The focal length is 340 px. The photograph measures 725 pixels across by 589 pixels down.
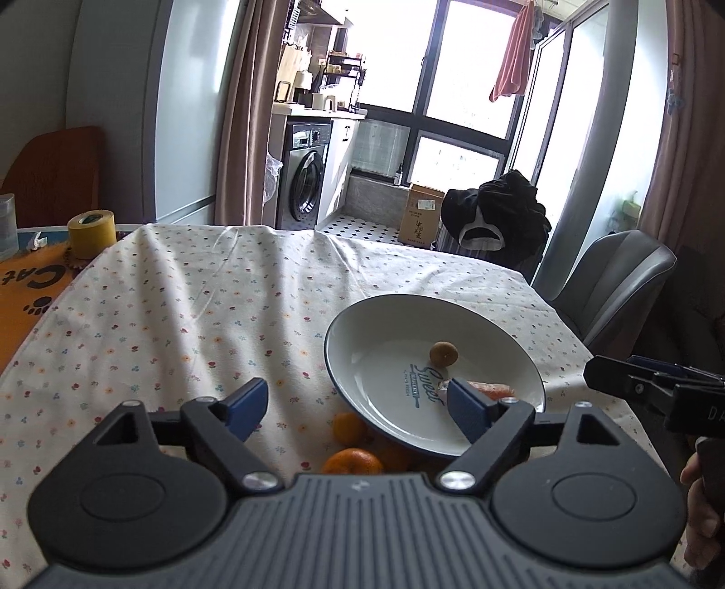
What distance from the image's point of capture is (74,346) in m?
0.239

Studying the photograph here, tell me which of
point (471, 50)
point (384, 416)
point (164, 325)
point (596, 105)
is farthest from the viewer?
point (471, 50)

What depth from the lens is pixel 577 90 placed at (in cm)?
122.7

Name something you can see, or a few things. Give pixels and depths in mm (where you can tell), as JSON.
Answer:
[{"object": "orange segment", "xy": [490, 388]}, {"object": "mandarins", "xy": [351, 460], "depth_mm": 192}, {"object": "flowered tablecloth", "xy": [181, 312], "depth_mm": 310}]

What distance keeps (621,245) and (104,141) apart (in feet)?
5.954

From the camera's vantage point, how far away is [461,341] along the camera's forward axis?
35.1cm

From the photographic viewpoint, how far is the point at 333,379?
243 mm

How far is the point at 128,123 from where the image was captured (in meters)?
0.707

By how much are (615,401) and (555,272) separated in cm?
107.6

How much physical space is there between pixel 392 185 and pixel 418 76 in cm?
100.7

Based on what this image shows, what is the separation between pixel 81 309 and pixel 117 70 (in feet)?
2.906

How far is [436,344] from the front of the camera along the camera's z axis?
13.08 inches

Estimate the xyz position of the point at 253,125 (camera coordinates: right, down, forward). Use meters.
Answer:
(-0.396, -0.664, 1.099)

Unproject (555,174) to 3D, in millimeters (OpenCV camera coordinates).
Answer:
(1066, -691, 1510)

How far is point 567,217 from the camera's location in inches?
45.31

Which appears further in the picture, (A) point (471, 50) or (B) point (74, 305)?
(A) point (471, 50)

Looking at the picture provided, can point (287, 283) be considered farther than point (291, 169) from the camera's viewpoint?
No

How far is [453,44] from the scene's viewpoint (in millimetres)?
2065
